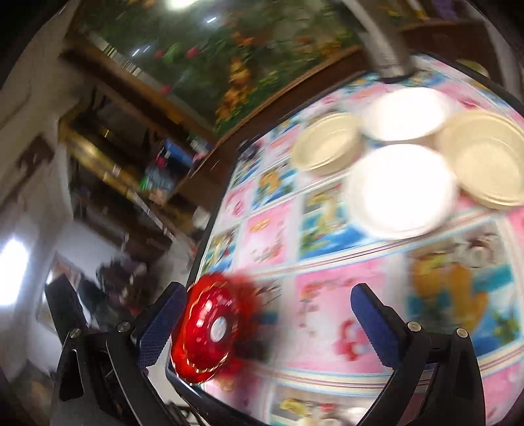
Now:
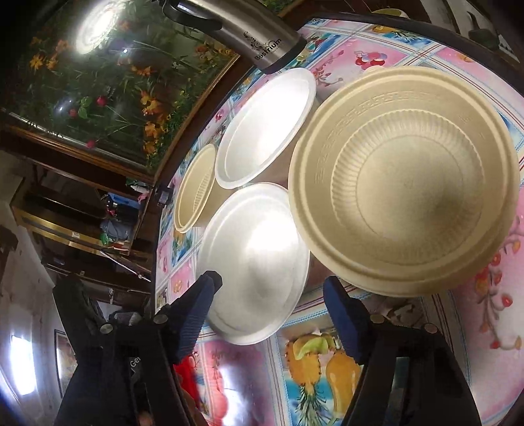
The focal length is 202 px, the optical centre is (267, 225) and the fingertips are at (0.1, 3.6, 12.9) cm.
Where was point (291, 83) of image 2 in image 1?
[430, 94]
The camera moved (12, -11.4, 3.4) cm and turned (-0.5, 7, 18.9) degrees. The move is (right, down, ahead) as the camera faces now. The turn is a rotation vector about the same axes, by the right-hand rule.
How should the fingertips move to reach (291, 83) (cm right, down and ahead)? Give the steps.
In image 1: (430, 94)
Lens distortion: too large to triangulate
Depth ≈ 17.9 cm
Right of the camera ≈ 2.7 cm
Down from the camera ≈ -15.4 cm
Offset = (right, down, depth) - fingertips = (2.7, -15.4, 17.9) - (0.1, 3.6, 12.9) = (2.6, -19.0, 5.0) cm
Between the fingers? no
